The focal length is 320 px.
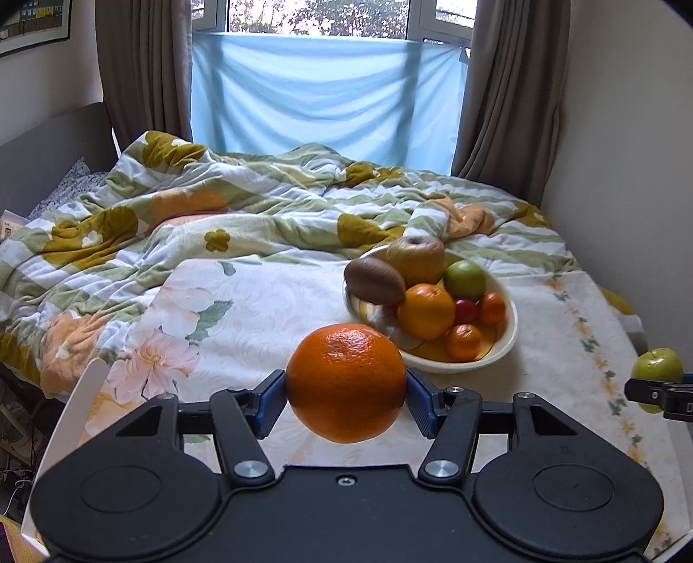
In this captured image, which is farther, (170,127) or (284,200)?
(170,127)

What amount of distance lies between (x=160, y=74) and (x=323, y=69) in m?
0.73

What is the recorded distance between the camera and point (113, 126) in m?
1.07

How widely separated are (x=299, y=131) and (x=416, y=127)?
0.55m

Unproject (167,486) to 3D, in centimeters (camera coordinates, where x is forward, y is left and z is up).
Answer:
(5.0, 3.6, -3.7)

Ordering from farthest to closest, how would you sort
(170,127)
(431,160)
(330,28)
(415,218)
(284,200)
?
1. (431,160)
2. (170,127)
3. (330,28)
4. (284,200)
5. (415,218)

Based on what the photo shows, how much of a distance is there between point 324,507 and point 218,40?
1.68 metres

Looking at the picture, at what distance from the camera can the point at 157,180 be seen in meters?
0.86

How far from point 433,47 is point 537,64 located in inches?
18.34

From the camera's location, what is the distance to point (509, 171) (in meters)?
1.26

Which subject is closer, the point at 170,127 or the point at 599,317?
the point at 599,317

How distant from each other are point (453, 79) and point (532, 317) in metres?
1.33

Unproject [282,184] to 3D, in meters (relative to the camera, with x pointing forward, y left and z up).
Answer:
(0.910, 0.193, 0.354)

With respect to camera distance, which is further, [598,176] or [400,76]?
[400,76]

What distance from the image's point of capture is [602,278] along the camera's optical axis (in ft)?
2.77

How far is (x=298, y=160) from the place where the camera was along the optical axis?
1.13 metres

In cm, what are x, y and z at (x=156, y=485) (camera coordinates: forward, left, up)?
(4.9, 3.9, -3.7)

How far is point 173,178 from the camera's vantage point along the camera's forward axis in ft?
2.81

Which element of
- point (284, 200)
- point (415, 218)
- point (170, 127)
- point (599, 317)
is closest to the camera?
point (599, 317)

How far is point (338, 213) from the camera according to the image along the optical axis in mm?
781

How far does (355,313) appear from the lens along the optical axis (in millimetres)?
305

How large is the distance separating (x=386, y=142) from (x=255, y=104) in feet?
2.13

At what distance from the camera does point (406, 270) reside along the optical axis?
1.113 ft
